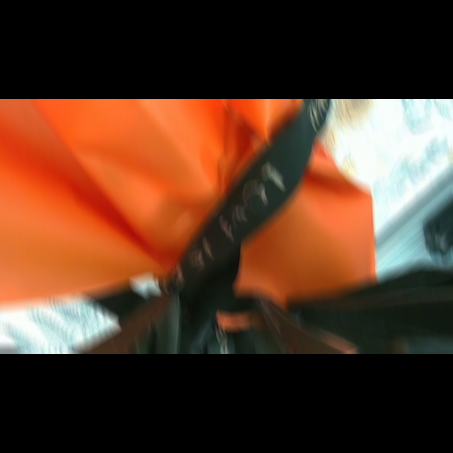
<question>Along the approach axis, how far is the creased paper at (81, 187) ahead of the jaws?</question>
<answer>About 0.9 inches.</answer>
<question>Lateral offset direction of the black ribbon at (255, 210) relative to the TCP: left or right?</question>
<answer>Right.</answer>
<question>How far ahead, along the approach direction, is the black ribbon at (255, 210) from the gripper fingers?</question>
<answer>About 0.7 inches.</answer>
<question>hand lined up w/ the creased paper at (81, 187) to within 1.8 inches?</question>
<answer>No.</answer>
